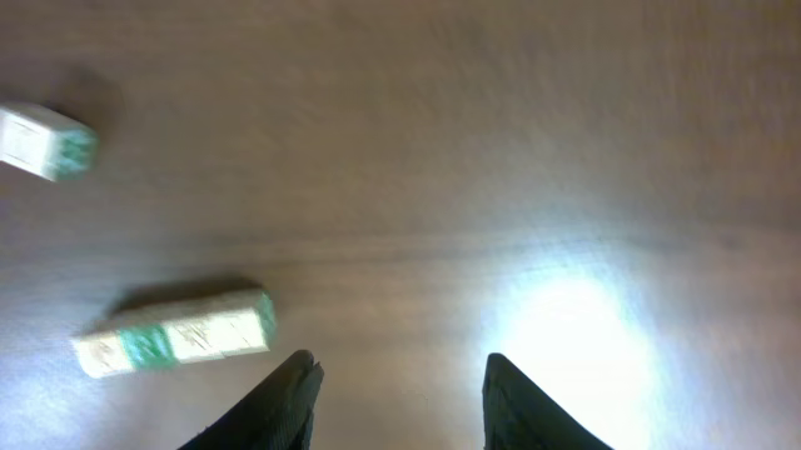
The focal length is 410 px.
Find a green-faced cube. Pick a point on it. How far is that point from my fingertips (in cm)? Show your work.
Where the fingertips would meet: at (396, 372), depth ≈ 9.5 cm
Green-faced cube: at (48, 143), depth ≈ 22.6 cm
Ahead = object depth - fingertip depth = 22.6 - 9.5 = 13.1 cm
Right of the fingertips ≈ -19.6 cm
Down from the fingertips ≈ -8.0 cm
Distance = √(ahead² + right² + down²) = √(13.1² + (-19.6)² + (-8.0)²) = 24.9 cm
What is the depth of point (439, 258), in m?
0.289
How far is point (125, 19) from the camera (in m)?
0.239
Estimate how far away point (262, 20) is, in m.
0.243
